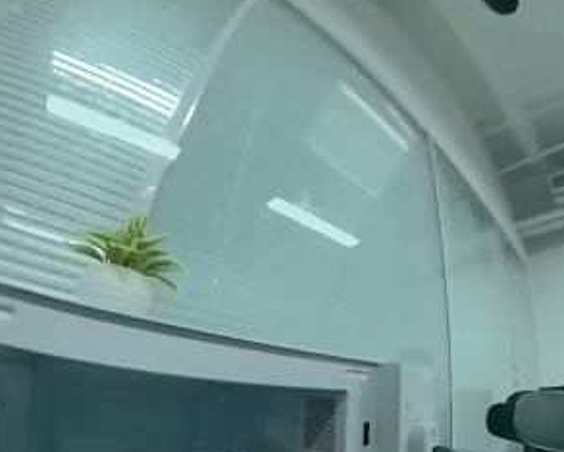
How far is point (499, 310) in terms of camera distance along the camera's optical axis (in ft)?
4.682

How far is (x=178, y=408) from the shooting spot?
36.9cm

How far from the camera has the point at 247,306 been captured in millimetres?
543

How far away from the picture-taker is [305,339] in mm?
582

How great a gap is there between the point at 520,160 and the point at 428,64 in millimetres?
1466

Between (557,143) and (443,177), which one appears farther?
(557,143)

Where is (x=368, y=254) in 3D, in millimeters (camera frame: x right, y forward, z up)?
(248, 816, -77)

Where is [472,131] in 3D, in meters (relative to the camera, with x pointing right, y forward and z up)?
(1.656, 2.351, 0.952)

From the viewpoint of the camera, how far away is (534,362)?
176.5 cm

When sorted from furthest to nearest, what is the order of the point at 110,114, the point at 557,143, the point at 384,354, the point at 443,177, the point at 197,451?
the point at 557,143 → the point at 443,177 → the point at 384,354 → the point at 110,114 → the point at 197,451

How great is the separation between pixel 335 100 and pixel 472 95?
6.860 ft

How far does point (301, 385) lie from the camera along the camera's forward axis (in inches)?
8.19

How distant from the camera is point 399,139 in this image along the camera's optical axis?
125.7 cm

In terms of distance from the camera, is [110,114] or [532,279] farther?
[532,279]

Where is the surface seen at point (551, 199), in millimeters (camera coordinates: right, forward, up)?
(2750, 2349, 476)

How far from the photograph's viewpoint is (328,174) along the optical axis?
2.759ft

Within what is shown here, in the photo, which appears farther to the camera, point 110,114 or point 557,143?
point 557,143

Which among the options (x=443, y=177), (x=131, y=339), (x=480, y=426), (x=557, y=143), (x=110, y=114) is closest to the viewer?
(x=131, y=339)

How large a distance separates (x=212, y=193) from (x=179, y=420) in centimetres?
41.5

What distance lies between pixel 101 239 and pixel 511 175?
3.553 m

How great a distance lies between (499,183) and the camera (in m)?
2.508

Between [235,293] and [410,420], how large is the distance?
0.389 m

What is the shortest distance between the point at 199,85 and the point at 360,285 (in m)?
0.634
